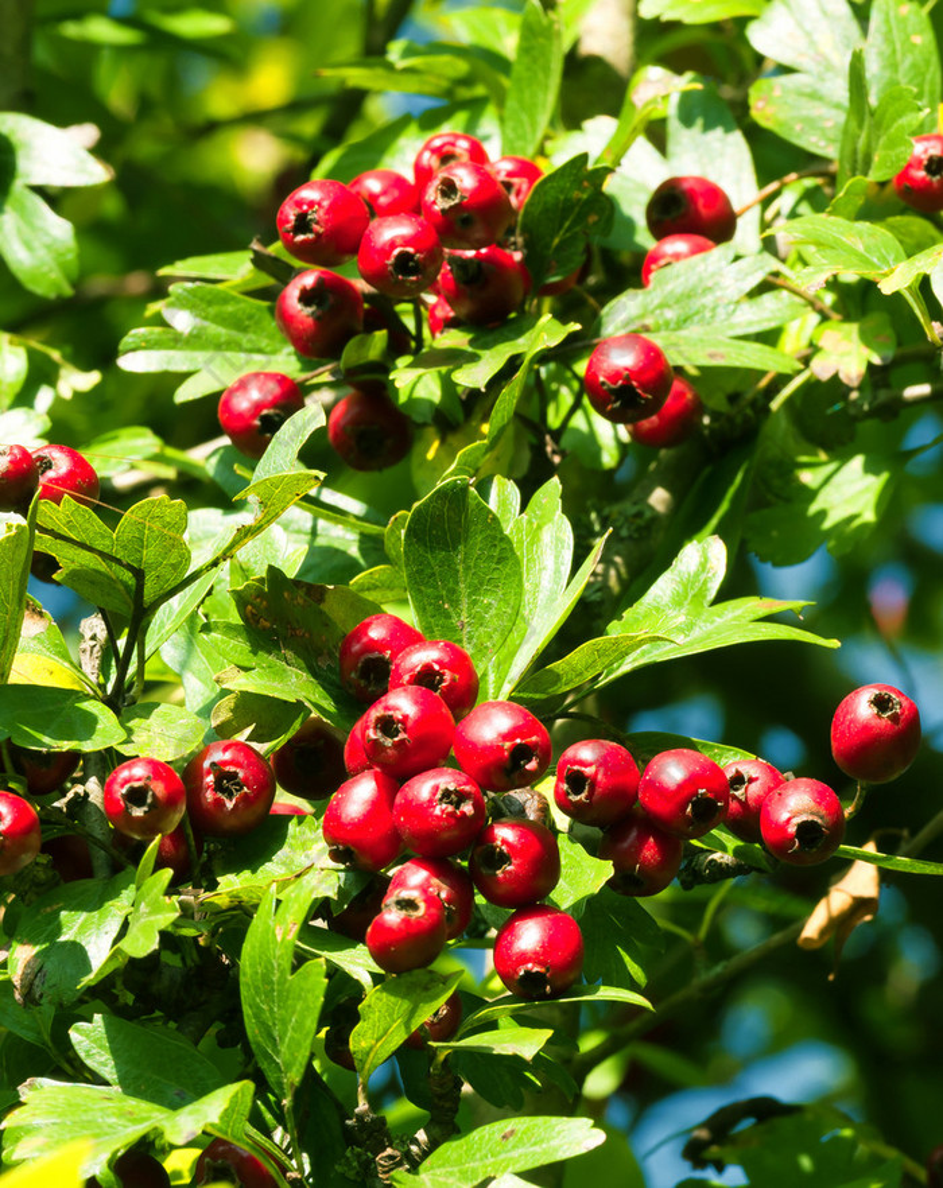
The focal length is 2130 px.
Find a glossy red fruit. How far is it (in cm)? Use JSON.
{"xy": [363, 823], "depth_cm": 24.1}
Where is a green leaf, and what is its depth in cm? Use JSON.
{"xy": [282, 989], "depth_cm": 23.0}
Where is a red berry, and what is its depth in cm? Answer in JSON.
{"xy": [228, 788], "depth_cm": 25.1}
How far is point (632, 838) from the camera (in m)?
0.249
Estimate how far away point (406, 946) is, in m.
0.231
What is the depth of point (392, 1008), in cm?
23.6
